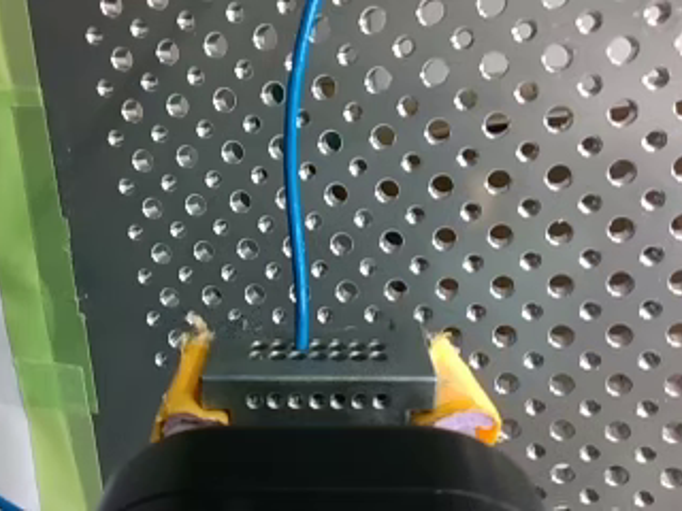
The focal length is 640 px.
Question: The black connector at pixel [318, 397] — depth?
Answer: roughly 11.1 centimeters

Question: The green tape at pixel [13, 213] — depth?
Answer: roughly 28.3 centimeters

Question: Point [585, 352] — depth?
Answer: roughly 24.7 centimeters

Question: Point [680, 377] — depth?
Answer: roughly 24.2 centimeters

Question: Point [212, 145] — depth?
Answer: roughly 25.4 centimeters

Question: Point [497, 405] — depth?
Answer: roughly 26.0 centimeters

